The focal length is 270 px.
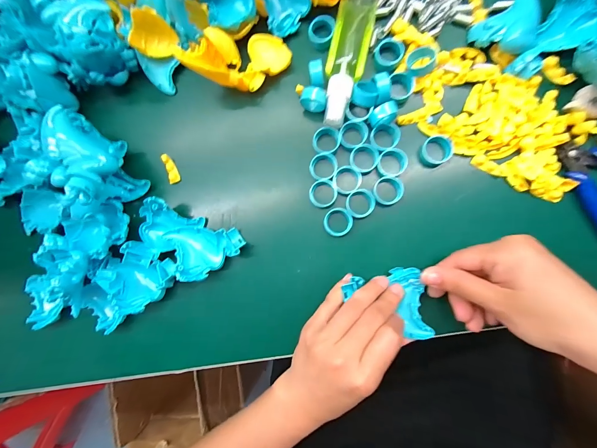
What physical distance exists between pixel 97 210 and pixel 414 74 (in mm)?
329

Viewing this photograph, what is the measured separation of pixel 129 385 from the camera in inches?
28.09

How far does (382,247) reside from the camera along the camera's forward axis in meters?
0.283

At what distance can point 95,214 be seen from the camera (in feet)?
0.868

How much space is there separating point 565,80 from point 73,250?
0.483 m

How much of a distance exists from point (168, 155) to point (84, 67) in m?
0.112

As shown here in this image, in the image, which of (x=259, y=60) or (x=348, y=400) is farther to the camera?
(x=259, y=60)

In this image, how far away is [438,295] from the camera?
234mm

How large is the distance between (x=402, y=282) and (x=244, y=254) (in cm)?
15.7

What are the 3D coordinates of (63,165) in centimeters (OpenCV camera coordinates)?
(-21.1, -5.2, 24.5)

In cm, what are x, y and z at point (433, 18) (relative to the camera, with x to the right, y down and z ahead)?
(12.8, -19.4, 25.9)

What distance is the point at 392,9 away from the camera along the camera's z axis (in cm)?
26.3

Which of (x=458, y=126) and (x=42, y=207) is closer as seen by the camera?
(x=458, y=126)

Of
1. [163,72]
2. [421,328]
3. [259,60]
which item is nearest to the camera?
[421,328]

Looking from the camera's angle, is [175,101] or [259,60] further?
[175,101]

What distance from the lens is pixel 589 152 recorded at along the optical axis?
23.4 cm

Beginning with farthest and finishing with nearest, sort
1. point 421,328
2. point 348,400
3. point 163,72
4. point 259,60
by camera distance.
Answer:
point 163,72 → point 259,60 → point 421,328 → point 348,400

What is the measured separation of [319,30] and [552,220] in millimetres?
281

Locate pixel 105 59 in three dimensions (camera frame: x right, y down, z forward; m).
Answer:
(-0.189, -0.161, 0.268)

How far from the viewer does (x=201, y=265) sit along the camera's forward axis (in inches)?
10.56

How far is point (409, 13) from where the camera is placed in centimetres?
26.0

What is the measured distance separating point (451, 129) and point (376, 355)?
20.7cm

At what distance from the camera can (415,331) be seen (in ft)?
0.754
